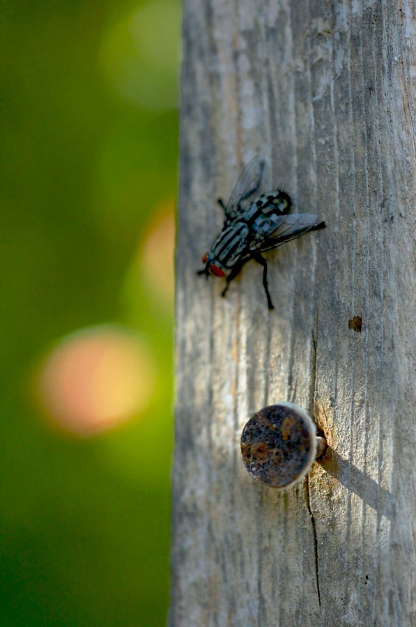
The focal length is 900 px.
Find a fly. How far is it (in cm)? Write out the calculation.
Position in the image: (253, 226)
Edges: (221, 295), (277, 190)
Size in the image = sqrt((277 - 221)^2 + (295 - 190)^2) = 119 px
Actual size ≈ 1.3 cm
Depth = focal length * actual size / size in the image = 900 * 1.3 / 119 = 9.8 cm
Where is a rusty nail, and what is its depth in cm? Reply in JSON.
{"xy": [280, 444], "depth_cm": 8.3}
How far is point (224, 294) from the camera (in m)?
0.10
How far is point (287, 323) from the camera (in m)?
0.09
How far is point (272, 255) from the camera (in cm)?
9.4
